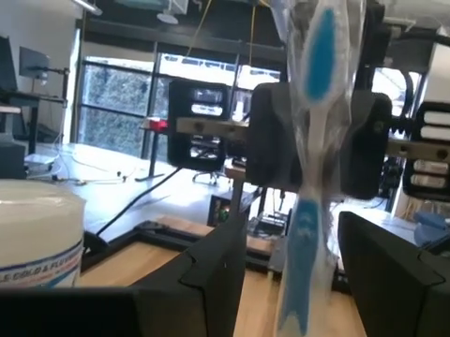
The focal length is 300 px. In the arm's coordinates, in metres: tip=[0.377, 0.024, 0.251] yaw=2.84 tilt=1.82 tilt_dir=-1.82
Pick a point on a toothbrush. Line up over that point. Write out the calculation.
Toothbrush: pixel (298, 300)
Spot straight below the gripper: (286, 269)
Error right in the picture ≈ 0.007 m
Error up in the picture ≈ -0.004 m
Picture right, in the arm's axes = (cos(yaw), sin(yaw)) = (cos(2.84), sin(2.84)) = (-0.955, 0.297)
Picture up, in the arm's axes = (-sin(yaw), cos(yaw)) = (-0.297, -0.955)
Move = error right * picture right + error up * picture up = 0.007 * (-0.955, 0.297) + (-0.004) * (-0.297, -0.955) = (-0.005, 0.006) m
Goal = tip + move = (0.377, 0.024) + (-0.005, 0.006) = (0.372, 0.030) m
Length of the move = sqrt((-0.005)^2 + 0.006^2) = 0.008 m
Lined up before the move (within 0.02 m)? 0.008 < 0.02, so yes
